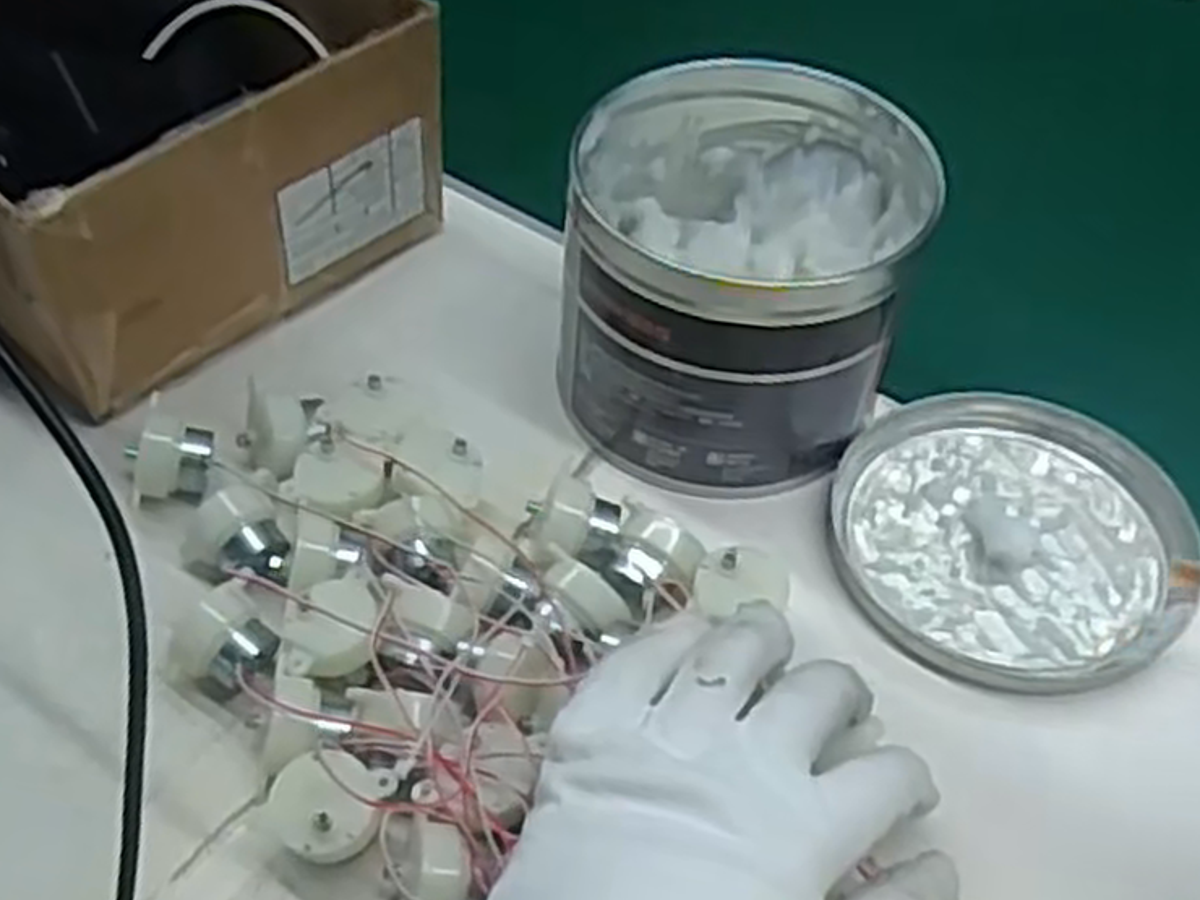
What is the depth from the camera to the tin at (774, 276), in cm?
47.2
